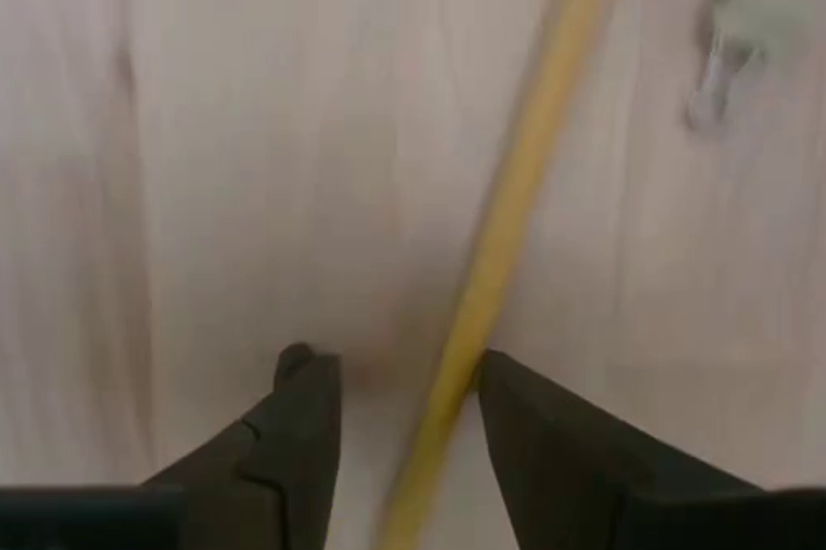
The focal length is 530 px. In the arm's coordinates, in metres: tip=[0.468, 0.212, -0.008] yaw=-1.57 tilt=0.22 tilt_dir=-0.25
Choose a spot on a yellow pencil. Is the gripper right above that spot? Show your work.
Yellow pencil: pixel (492, 279)
Where the gripper would land: (422, 382)
Error right in the picture ≈ 0.013 m
Error up in the picture ≈ 0.022 m
Picture right, in the arm's axes = (cos(yaw), sin(yaw)) = (cos(-1.57), sin(-1.57)) = (0.001, -1.000)
Picture up, in the arm's axes = (-sin(yaw), cos(yaw)) = (1.000, 0.001)
Move = error right × picture right + error up × picture up = 0.013 × (0.001, -1.000) + 0.022 × (1.000, 0.001) = (0.022, -0.013) m
New position = tip + move = (0.468, 0.212) + (0.022, -0.013) = (0.490, 0.199) m
Distance to move = √(0.022² + (-0.013)²) = 0.026 m
Lined up (within 0.02 m)? 0.026 ≥ 0.02, so no
